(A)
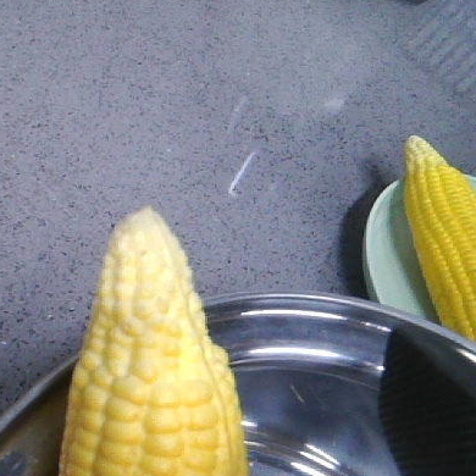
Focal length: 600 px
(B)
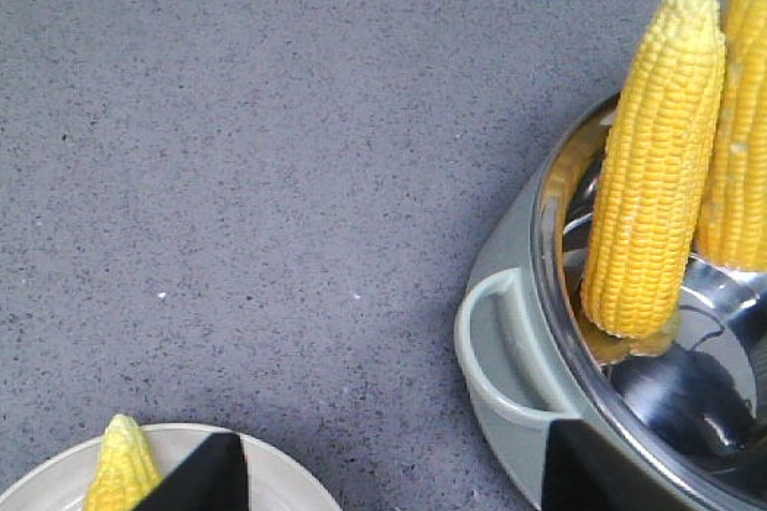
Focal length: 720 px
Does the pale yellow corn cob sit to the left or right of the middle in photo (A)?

Left

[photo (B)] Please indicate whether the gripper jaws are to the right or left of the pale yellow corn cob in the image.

Left

